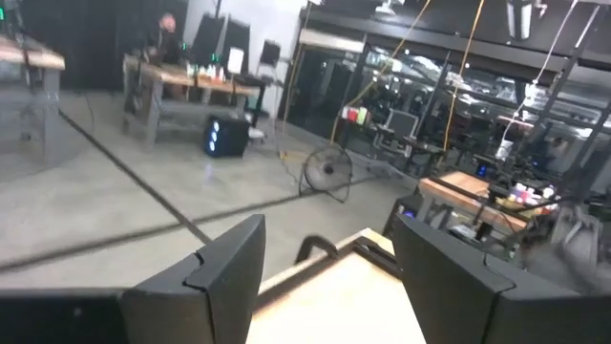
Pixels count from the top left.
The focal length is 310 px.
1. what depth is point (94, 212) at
Point (94, 212) has a depth from the camera of 206 cm.
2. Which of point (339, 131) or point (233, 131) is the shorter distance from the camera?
When point (339, 131) and point (233, 131) are compared by distance to the camera, the closer is point (233, 131).
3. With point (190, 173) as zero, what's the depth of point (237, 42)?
Along the viewing axis, point (237, 42) lies beyond point (190, 173) by 55 cm.
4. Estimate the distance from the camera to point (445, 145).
Point (445, 145) lies at roughly 422 cm from the camera.
